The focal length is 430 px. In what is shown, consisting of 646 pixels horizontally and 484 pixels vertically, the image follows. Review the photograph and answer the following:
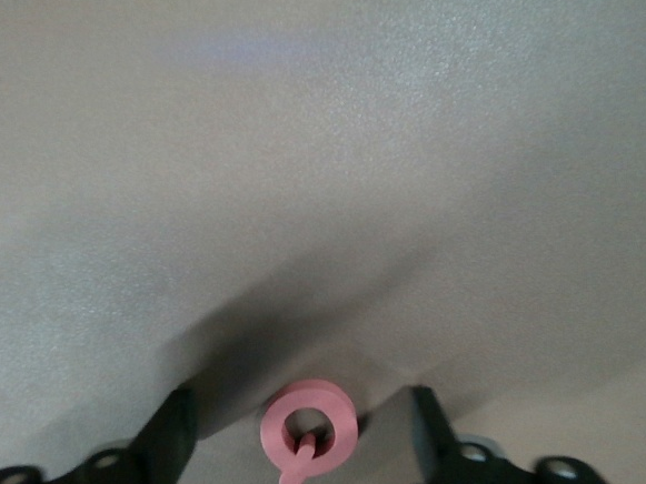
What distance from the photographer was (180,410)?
14.0cm

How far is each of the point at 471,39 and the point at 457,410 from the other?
0.123 meters

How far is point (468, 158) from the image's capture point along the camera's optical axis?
0.446ft

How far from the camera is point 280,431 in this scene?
145 mm

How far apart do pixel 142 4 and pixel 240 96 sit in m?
0.039

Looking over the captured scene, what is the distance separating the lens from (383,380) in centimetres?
14.7

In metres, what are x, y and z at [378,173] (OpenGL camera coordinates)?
(0.018, 0.022, -0.137)

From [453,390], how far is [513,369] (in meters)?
0.022

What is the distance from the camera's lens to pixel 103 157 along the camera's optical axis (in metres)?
0.136

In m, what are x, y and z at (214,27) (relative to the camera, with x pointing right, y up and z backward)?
(-0.033, 0.065, -0.130)

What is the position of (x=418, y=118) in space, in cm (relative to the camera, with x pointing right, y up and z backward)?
(3.0, 3.9, -13.4)

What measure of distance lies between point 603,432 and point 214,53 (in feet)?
0.605

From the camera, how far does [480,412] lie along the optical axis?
14.9 centimetres

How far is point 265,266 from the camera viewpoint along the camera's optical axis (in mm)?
141

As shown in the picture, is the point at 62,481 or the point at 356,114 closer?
the point at 62,481

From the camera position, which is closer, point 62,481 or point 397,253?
point 62,481

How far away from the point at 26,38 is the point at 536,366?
195 millimetres

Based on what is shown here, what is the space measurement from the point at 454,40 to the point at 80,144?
0.120 meters

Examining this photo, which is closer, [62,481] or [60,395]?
[62,481]

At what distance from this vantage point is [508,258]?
14.1 centimetres

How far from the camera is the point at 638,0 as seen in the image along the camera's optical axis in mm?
129
